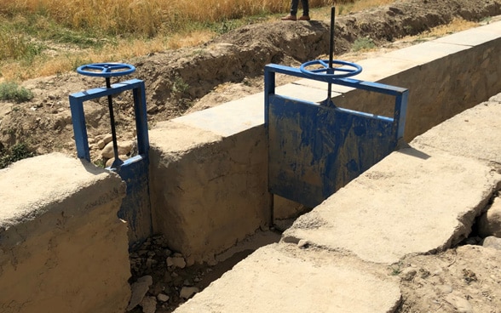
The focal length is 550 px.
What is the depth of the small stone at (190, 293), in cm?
454.3
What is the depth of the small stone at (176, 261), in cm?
471.7
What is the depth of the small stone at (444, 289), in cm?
255.3
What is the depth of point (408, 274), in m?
2.625
